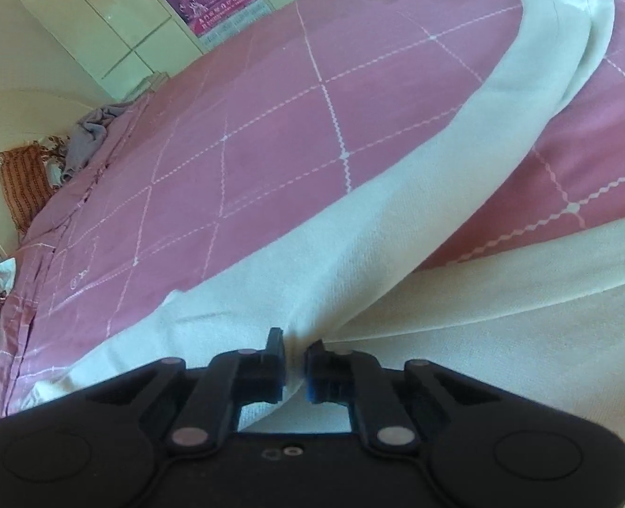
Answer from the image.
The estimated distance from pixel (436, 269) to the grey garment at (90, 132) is 130.8 cm.
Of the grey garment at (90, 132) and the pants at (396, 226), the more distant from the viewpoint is the grey garment.
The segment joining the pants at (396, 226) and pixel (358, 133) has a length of 22.8 cm.
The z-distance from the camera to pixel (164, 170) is 53.2 cm.
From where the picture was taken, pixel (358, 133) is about 33.5 cm away.
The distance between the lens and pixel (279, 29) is 74.6 cm.
